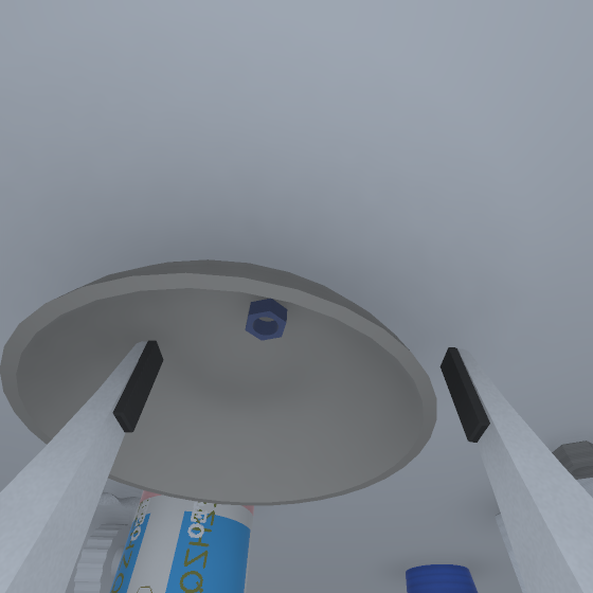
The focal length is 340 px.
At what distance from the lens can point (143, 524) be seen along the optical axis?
142 millimetres

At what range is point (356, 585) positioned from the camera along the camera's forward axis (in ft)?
1.104

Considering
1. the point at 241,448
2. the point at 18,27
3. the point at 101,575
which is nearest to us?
the point at 18,27

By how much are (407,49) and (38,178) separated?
0.250 ft

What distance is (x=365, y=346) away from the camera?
8.7 cm

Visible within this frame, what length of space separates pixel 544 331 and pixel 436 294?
1.48 inches

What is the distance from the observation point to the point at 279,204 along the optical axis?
7.5 centimetres

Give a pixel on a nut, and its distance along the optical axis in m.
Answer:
[266,326], 0.090 m

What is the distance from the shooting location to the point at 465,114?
63 mm

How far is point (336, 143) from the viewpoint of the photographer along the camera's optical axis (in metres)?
0.066

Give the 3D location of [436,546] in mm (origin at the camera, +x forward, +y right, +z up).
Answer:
(245, 101, -180)

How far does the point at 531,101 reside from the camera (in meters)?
0.061

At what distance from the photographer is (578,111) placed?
62 millimetres

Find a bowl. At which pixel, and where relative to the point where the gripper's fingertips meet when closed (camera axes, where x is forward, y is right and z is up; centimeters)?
(229,383), offset (1.7, -2.3, -1.3)

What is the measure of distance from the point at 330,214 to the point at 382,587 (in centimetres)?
41.4

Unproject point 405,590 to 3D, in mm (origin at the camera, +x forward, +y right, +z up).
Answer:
(349, 111, -301)

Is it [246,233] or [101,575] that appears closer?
[246,233]

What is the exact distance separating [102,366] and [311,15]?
0.094 m

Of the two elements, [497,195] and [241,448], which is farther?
[241,448]
